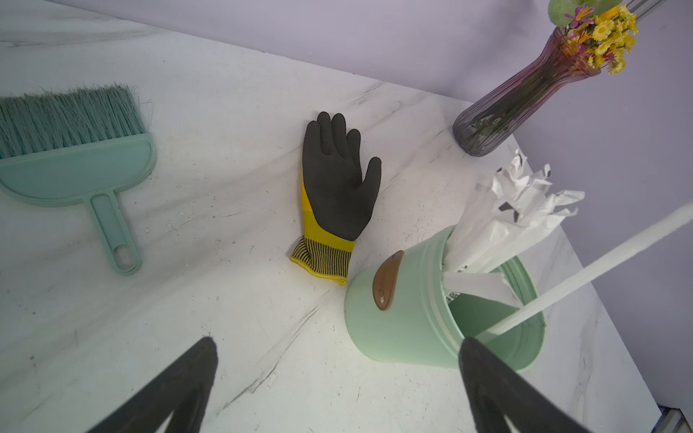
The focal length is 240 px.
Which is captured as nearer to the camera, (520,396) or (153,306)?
(520,396)

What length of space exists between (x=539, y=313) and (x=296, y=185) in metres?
0.280

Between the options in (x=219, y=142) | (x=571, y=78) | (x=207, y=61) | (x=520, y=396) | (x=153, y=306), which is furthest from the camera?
(x=571, y=78)

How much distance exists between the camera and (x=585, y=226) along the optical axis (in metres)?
0.589

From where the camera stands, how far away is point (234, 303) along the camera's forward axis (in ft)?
0.809

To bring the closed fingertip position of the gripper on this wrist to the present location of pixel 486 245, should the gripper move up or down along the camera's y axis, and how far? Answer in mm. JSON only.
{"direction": "up", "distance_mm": 34}

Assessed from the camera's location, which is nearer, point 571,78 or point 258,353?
point 258,353

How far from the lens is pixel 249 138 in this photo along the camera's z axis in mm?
326

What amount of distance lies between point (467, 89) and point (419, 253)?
1.947 feet

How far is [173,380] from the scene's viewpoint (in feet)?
0.234

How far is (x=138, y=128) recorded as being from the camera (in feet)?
0.874

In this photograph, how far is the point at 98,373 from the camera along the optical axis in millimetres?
190

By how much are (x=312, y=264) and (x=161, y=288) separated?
14.6 centimetres

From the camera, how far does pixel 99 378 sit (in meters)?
0.189

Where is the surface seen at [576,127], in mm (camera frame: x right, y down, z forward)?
(584, -199, 599)

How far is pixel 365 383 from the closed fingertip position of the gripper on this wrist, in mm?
216

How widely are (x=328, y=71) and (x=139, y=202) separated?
36.0 cm

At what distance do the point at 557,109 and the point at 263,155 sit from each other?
2.473 ft

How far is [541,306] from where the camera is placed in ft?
0.557

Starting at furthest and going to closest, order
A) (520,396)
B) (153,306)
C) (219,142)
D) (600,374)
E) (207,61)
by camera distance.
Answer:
(600,374)
(207,61)
(219,142)
(153,306)
(520,396)

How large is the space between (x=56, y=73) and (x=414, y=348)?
17.44 inches

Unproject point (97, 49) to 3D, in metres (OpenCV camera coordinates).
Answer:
(-0.287, -0.181, 0.287)

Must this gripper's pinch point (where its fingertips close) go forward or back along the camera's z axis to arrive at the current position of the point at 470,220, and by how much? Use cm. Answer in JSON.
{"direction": "forward", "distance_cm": 5.0}

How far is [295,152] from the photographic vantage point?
1.143ft

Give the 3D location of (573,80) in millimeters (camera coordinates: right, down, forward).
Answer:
(379, -202, 394)

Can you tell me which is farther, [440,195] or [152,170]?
[440,195]

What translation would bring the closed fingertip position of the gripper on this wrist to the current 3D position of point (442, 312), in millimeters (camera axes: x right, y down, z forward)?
(68, 12, 68)
